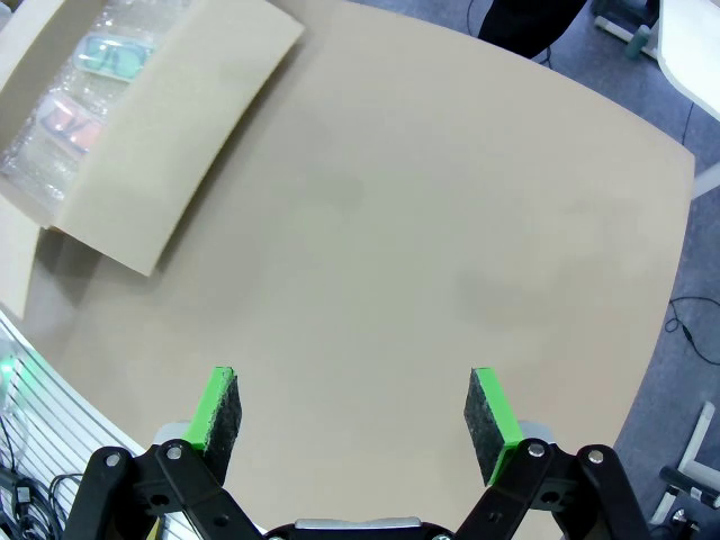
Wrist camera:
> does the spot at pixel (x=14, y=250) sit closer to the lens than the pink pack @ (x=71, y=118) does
yes
